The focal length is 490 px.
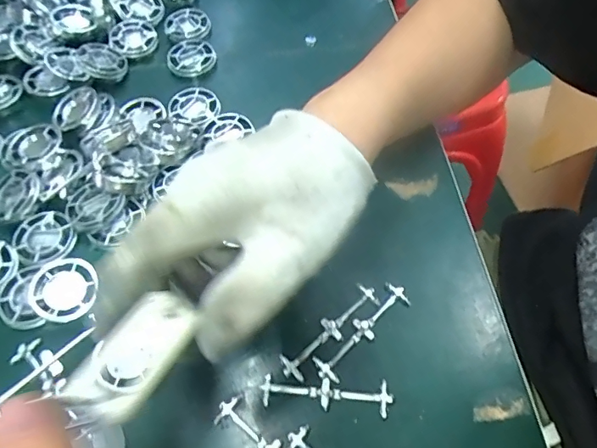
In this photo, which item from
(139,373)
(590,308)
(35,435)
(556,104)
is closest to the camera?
(35,435)

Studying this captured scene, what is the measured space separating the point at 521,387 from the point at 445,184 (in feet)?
0.456

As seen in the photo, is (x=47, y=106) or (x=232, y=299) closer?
(x=232, y=299)

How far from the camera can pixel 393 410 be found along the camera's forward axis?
26.1 centimetres

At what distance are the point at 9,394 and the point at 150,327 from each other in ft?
0.400

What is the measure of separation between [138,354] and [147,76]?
0.278 m

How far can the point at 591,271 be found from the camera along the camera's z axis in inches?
12.88

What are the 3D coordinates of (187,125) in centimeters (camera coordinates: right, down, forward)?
(-8.1, -7.3, 35.7)

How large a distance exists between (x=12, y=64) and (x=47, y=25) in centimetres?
4.7

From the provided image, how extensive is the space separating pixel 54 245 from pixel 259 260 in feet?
0.585

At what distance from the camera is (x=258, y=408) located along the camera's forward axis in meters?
0.264

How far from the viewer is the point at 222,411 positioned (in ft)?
0.863

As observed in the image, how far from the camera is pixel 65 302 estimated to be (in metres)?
0.285

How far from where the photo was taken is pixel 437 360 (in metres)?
0.278

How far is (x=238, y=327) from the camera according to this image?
19.2 centimetres

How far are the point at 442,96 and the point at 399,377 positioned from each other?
0.178m

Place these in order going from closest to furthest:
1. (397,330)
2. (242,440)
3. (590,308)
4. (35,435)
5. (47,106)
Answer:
(35,435) < (242,440) < (397,330) < (590,308) < (47,106)

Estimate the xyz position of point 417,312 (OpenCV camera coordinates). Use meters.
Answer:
(0.072, 0.054, 0.293)

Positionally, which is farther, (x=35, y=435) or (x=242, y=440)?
(x=242, y=440)

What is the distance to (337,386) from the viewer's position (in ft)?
0.878

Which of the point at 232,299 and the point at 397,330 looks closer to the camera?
the point at 232,299

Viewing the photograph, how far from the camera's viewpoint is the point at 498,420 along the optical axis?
0.848ft

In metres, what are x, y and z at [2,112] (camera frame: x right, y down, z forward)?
(-0.234, -0.088, 0.383)
